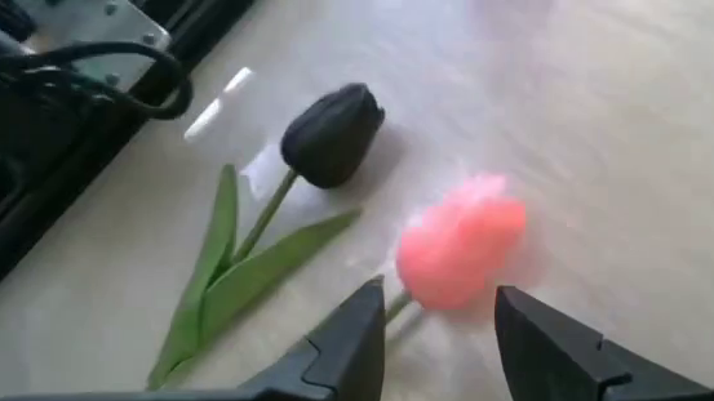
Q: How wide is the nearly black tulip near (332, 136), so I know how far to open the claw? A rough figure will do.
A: Just about 29 mm.
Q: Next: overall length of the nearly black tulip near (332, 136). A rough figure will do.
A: Approximately 42 mm.
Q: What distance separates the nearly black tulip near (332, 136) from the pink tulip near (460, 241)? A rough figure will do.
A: ~66 mm
